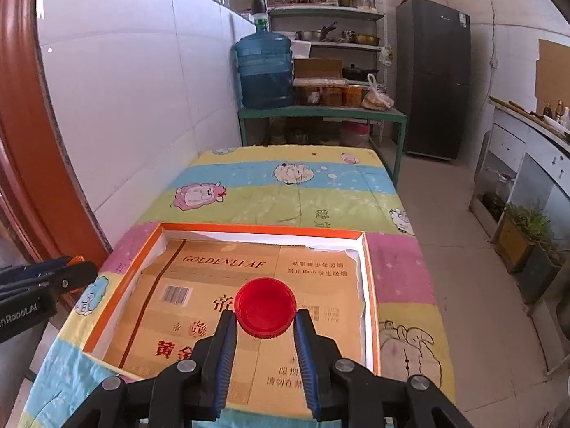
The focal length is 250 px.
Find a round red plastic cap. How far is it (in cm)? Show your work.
Pixel: (265, 305)
Edges: (255, 279), (276, 336)
Size in pixels = √((276 − 255)² + (336 − 279)²) = 61 px
True size ≈ 3.1 cm
Depth = focal length × true size ÷ size in pixels = 250 × 3.1 ÷ 61 = 12.7 cm
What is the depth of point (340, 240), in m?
0.327
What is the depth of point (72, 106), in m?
0.250
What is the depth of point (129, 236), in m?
0.408
